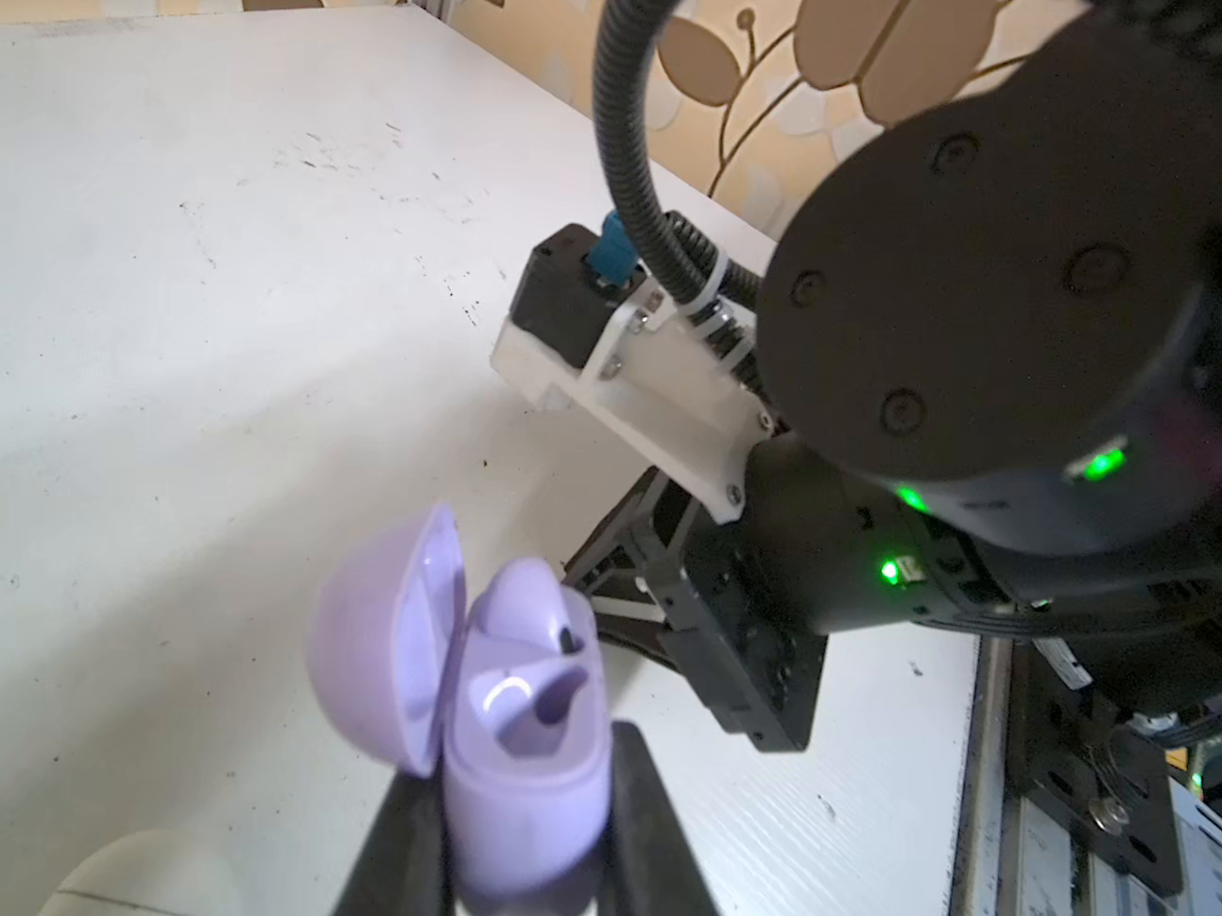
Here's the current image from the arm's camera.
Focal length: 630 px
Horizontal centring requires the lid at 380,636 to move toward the right.
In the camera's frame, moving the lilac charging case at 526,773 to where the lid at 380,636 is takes 0.018 m to the left, 0.012 m up and 0.007 m forward.
